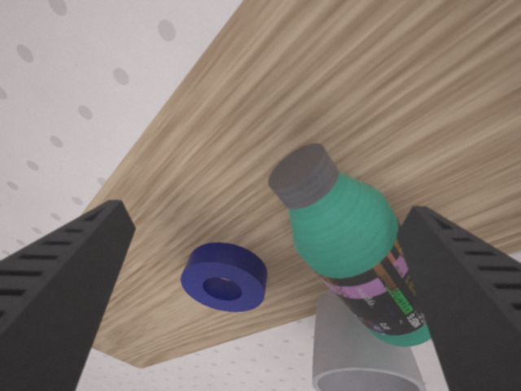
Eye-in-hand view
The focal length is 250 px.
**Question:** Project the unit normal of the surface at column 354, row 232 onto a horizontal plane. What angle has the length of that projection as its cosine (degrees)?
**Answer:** Approx. 52°.

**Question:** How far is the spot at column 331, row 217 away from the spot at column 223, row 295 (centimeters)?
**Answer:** Approx. 14.3 cm.

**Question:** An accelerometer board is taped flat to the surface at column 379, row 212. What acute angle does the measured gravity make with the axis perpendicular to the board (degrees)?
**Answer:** Approx. 68°.

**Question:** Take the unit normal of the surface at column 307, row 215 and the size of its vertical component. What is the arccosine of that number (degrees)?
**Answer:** Approx. 32°.

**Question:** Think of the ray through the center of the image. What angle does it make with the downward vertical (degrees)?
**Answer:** Approx. 38°.

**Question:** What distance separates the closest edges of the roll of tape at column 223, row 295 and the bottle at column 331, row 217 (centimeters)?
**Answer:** Approx. 5.2 cm.

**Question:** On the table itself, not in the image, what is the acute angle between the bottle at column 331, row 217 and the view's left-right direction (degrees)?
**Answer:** Approx. 53°.

